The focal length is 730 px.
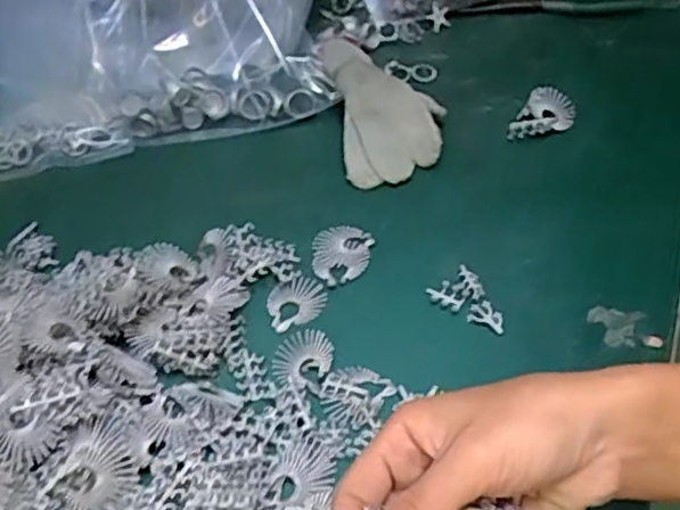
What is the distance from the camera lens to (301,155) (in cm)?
61.2

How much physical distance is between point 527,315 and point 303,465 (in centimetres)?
17.7

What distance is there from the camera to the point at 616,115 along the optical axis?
62.7 centimetres

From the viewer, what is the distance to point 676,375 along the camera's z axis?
0.963ft

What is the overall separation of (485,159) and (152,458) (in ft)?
1.131

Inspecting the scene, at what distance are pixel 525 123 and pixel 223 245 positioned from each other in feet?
0.869

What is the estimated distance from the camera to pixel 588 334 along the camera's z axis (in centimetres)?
46.5

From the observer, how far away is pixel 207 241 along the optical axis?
1.646 feet

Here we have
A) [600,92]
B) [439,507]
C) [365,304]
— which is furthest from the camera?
[600,92]

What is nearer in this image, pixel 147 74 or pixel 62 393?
pixel 62 393

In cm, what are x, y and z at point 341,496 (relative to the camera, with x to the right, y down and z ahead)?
(0.0, 9.4, 28.3)

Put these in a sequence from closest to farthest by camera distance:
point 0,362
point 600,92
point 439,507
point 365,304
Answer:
point 439,507
point 0,362
point 365,304
point 600,92

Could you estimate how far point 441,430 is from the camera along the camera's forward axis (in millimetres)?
276

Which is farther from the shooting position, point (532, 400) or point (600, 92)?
point (600, 92)

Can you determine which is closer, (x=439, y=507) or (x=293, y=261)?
(x=439, y=507)

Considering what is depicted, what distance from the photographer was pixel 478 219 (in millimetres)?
543

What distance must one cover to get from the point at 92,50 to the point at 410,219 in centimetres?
33.1

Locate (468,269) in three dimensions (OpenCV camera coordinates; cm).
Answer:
(8.9, 1.0, 50.1)

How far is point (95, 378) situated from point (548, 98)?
0.414m

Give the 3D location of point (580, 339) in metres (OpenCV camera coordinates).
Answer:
(0.154, 0.054, 0.464)

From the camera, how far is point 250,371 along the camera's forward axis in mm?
469

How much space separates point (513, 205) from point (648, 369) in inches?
10.90

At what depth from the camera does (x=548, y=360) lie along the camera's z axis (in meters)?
0.465
